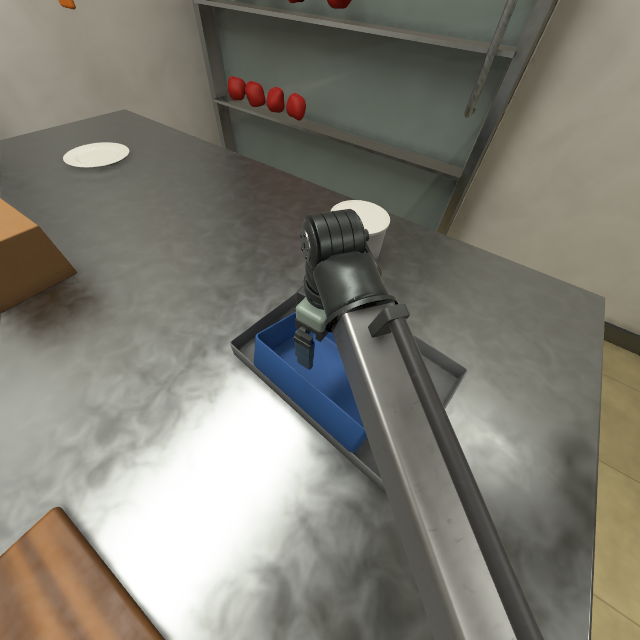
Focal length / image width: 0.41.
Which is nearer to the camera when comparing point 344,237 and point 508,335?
point 344,237

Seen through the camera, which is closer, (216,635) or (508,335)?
(216,635)

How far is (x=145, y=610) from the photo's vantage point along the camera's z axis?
41.4cm

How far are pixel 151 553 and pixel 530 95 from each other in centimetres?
224.0

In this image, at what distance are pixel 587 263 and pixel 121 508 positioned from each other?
244.8 centimetres

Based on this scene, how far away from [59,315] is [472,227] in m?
2.249

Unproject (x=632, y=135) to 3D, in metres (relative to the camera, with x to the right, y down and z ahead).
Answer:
(1.466, -0.865, 1.320)

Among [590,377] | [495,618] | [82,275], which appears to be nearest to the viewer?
[495,618]

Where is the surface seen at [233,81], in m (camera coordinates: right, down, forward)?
(-0.578, -1.595, 1.882)

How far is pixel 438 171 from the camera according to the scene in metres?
1.565

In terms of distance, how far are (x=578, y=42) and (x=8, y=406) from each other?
236.4cm

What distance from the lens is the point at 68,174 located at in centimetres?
116.8

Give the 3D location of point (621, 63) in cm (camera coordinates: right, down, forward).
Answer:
(129.9, -110.5, 121.3)

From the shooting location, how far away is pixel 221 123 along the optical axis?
7.546 ft

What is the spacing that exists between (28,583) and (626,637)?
6.184 feet

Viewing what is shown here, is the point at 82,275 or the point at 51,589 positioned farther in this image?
the point at 82,275

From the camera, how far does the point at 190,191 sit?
3.732 feet

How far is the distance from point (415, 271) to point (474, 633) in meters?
0.831

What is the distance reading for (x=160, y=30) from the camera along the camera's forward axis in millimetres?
1949

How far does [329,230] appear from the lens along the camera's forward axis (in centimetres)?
30.8

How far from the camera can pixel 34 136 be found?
1.372 m

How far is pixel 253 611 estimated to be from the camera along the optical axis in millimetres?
419

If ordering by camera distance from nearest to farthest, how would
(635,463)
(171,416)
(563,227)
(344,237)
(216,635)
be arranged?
1. (344,237)
2. (216,635)
3. (171,416)
4. (635,463)
5. (563,227)
